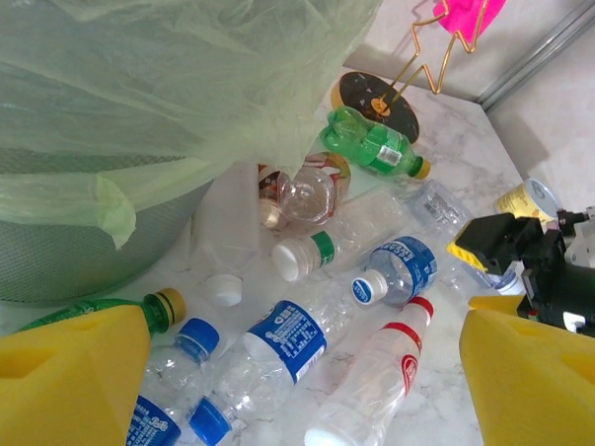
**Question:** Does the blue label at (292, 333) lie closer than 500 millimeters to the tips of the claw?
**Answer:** yes

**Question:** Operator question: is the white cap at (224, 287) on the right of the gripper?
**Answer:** no

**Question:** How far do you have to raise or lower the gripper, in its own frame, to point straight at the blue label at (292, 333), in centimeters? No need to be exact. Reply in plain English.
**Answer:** In the gripper's own frame, the vertical correction needed to align with the blue label at (292, 333) is 16 centimeters down.

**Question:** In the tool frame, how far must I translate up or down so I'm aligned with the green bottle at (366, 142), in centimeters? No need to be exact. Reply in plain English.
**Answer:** For the arm to point straight at the green bottle at (366, 142), its up/down shift in the gripper frame is 10 centimeters down.

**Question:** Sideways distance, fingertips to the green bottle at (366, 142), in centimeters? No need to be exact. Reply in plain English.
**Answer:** I need to move sideways to line up with the green bottle at (366, 142), and the move is 8 centimeters right.

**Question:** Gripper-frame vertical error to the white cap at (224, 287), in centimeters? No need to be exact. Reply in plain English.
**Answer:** The up/down offset of the white cap at (224, 287) from the tool axis, in the gripper's own frame, is 14 centimeters down.

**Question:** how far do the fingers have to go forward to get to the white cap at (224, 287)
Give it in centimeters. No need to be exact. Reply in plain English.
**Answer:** The white cap at (224, 287) lies ahead of the gripper tips, along the gripper axis, by 17 centimeters.

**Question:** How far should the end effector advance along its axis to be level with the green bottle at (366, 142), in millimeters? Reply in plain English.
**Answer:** In the gripper's forward direction, the gap from the tips to the green bottle at (366, 142) measures 404 millimeters.

